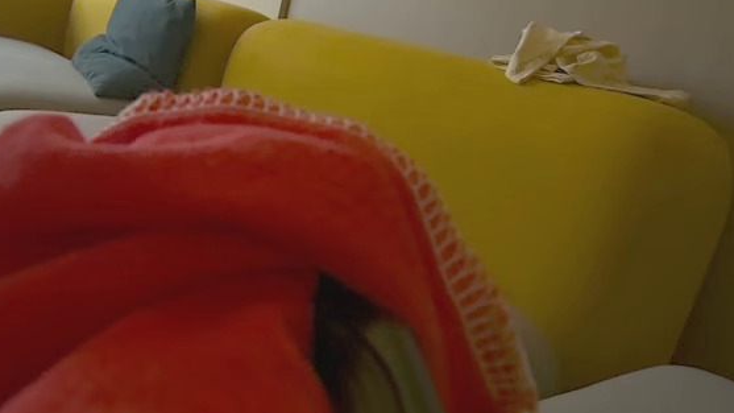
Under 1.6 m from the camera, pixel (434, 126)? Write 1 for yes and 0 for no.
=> 1
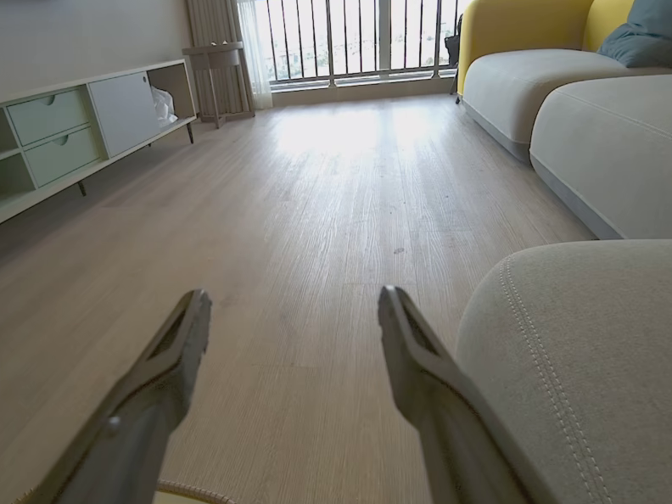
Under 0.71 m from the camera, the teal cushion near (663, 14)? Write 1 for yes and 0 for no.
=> 0
